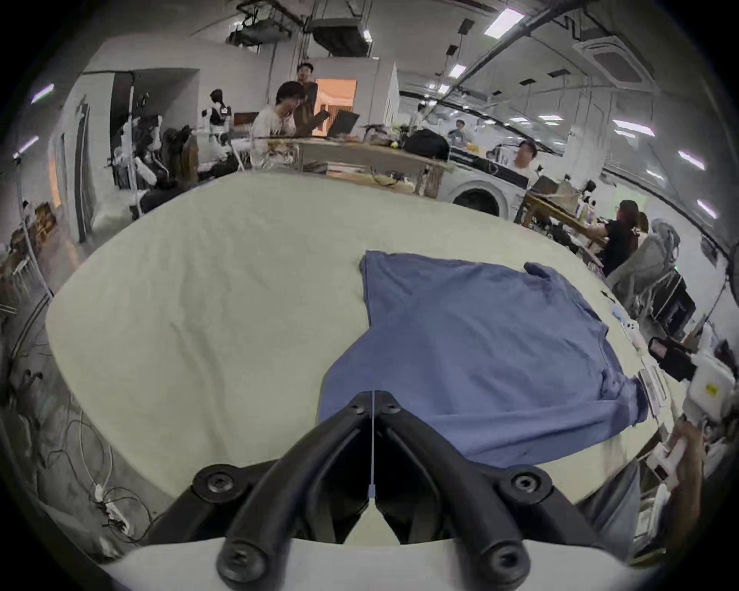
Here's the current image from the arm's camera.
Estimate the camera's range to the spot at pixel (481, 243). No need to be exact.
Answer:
0.58 meters
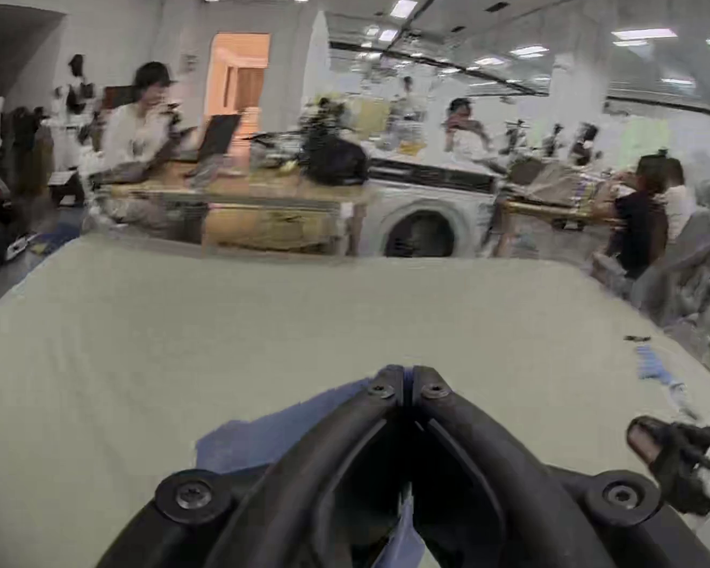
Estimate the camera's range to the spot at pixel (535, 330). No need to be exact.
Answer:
0.69 meters
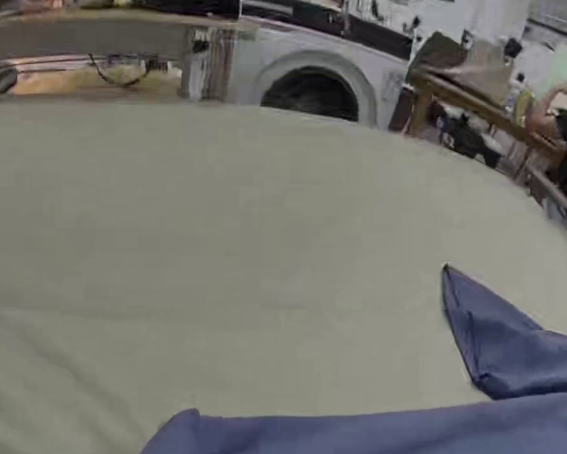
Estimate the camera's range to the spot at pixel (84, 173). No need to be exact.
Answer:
0.36 meters
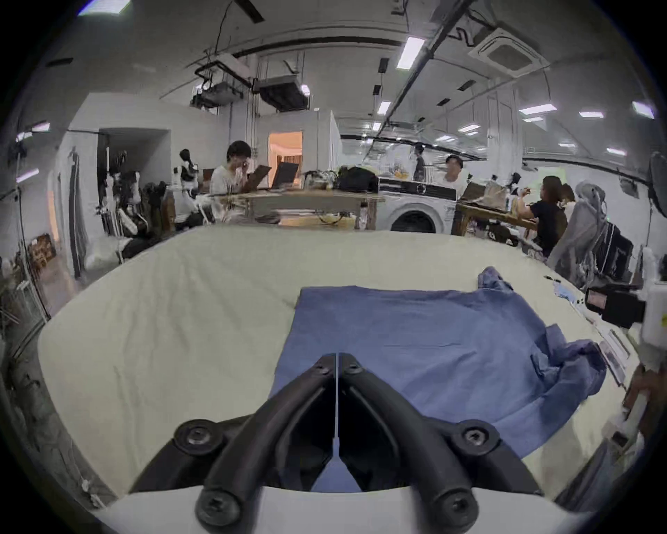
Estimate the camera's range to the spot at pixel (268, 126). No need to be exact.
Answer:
4.93 meters
